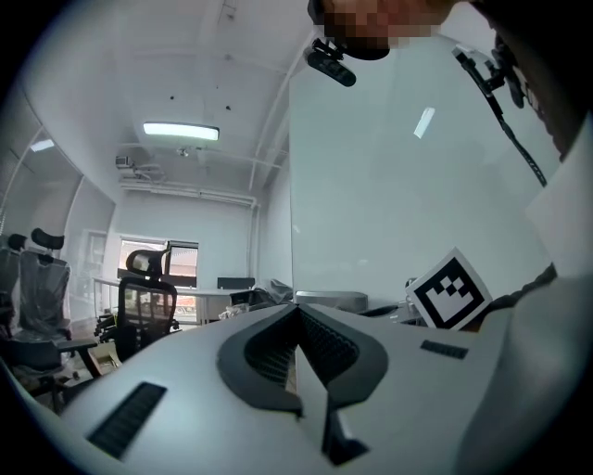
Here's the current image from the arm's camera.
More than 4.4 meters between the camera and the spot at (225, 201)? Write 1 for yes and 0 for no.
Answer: 0
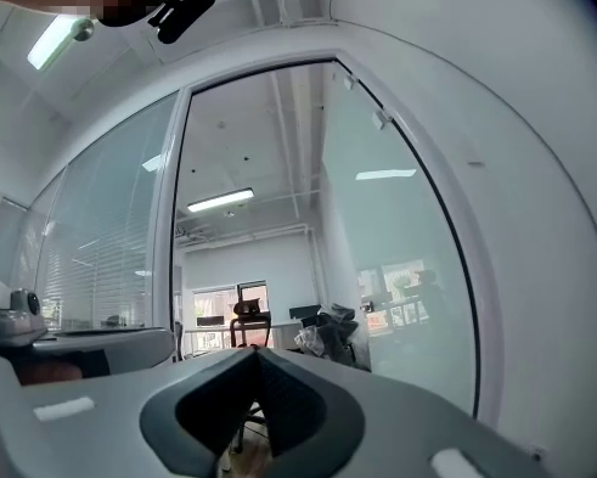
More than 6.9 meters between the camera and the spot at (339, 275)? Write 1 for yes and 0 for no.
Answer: 0
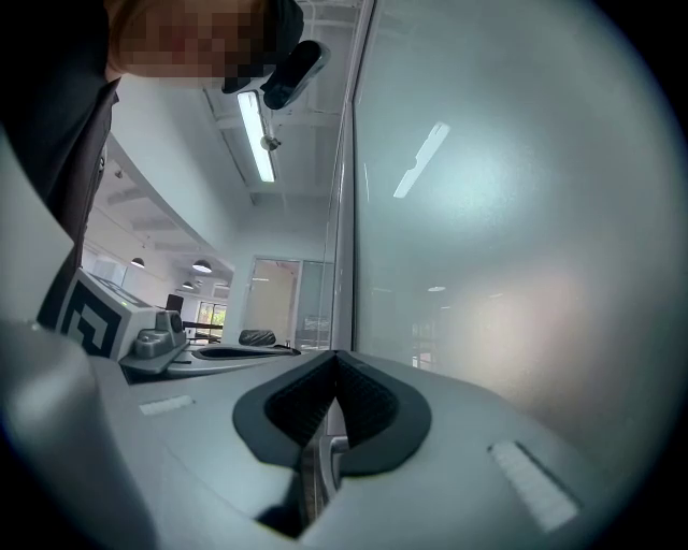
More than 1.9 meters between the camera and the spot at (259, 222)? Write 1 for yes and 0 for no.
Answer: 1
